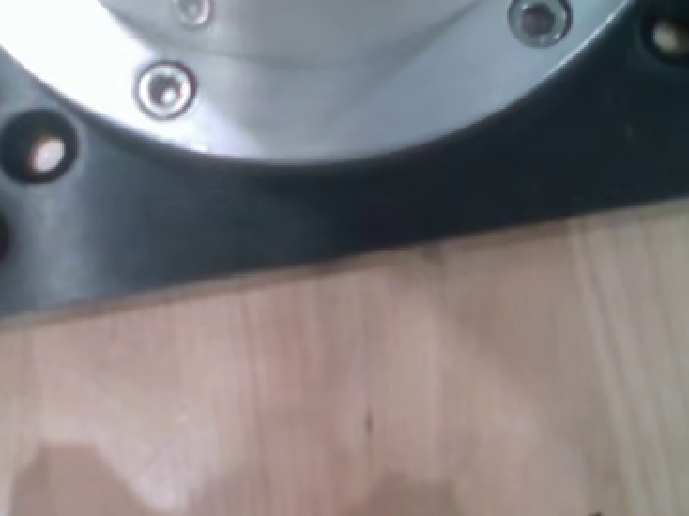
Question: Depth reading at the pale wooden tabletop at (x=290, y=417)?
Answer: 17.3 centimetres

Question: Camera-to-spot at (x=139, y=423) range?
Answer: 17.3 centimetres

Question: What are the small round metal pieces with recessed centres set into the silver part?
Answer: They are socket-head screws.

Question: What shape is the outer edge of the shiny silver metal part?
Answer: Curved, like part of a circle

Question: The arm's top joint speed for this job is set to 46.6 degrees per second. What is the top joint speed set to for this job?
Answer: 46.6 degrees per second

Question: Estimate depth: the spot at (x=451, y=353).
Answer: 17.4 centimetres

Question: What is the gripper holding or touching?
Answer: No gripper or held object is visible

